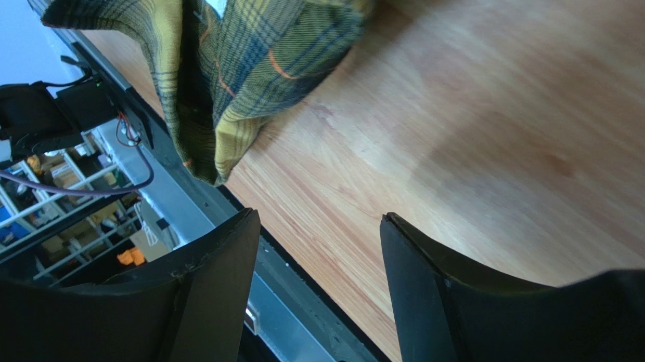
In the actual world, the spot at <402, 181> is how far from the spot at <119, 238>? [cm] Digits only.
495.9
I want to know how far the spot at <60, 168> is from the camera. [cm] Digits only.
407.0
From the camera's point of view, which is nearer: the spot at <402, 181> or the spot at <631, 188>?
spot at <631, 188>
